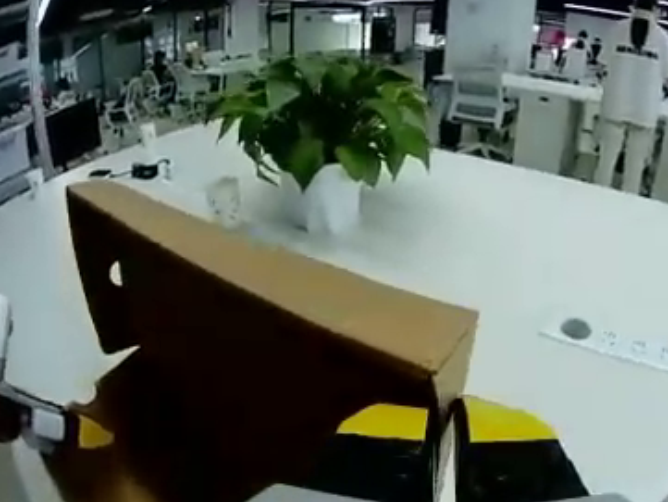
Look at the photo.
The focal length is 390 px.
- Between the spot at x=630, y=147 and the spot at x=602, y=284, how far is it?
Options: 468.1cm | 1883.4cm | 233.4cm | 938.9cm
- 233.4cm
- the depth at the spot at x=315, y=117?
Options: 56.6cm | 29.0cm
- 56.6cm
- Any idea how far the spot at x=650, y=100 is from the spot at x=315, y=117?
Options: 245.2cm | 58.8cm | 120.1cm
- 245.2cm
- how far away is the spot at x=433, y=408 from the camera in this shot
Options: 20.1cm | 43.0cm | 9.4cm | 91.8cm
- 9.4cm
- How far do you reckon the spot at x=663, y=241 is from the spot at x=620, y=45?
Options: 406.4cm | 210.2cm
- 210.2cm
- Can you tell how far the spot at x=620, y=45 is from the camera?
Options: 103.1cm | 173.4cm | 36.5cm | 61.3cm
- 173.4cm
